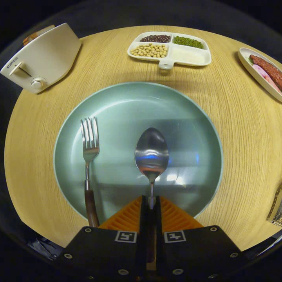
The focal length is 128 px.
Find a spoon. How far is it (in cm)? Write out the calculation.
Pixel: (151, 155)
Opposite edges: (138, 168), (166, 168)
Span in the image = 166 - 138 = 28 px
Physical span ≈ 3.2 cm
Depth = focal length × physical span / span in the image = 128 × 3.2 / 28 = 14.6 cm
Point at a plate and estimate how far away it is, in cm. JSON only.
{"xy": [117, 101], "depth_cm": 15.9}
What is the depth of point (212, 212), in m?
0.150
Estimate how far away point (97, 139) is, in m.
0.159
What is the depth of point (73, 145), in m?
0.154
